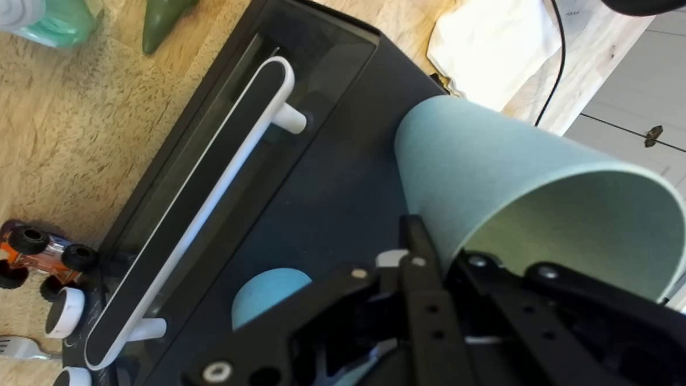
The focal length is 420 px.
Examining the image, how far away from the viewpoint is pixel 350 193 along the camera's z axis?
0.263 metres

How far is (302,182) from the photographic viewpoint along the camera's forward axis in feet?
0.807

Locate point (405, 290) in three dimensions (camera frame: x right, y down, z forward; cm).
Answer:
(1.6, 2.5, 10.7)

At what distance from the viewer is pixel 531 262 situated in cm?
19.8

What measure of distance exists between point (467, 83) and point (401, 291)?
1.422 ft

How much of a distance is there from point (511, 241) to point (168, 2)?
0.960 ft

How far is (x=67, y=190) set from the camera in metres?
0.391

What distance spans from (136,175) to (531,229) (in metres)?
0.359

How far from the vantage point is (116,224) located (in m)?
0.389

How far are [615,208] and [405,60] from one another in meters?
0.133

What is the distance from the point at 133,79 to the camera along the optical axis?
0.372m

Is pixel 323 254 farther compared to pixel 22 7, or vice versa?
pixel 323 254

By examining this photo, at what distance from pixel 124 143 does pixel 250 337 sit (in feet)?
1.171

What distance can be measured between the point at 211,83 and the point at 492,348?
32.2 cm

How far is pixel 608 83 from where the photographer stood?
5.119ft

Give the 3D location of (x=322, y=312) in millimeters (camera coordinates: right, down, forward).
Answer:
(-5, 29, 102)

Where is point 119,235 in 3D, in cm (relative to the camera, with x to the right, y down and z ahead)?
(-19.7, 3.7, 37.7)

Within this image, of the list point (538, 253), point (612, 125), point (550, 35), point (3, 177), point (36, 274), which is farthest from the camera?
point (612, 125)

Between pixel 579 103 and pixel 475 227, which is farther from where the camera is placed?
pixel 579 103

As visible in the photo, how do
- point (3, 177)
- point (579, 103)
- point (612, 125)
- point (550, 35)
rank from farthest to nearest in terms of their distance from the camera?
1. point (612, 125)
2. point (579, 103)
3. point (550, 35)
4. point (3, 177)

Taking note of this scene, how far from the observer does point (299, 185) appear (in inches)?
9.67

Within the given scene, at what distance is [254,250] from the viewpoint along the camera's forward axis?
25.4 cm

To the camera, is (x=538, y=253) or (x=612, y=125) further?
(x=612, y=125)
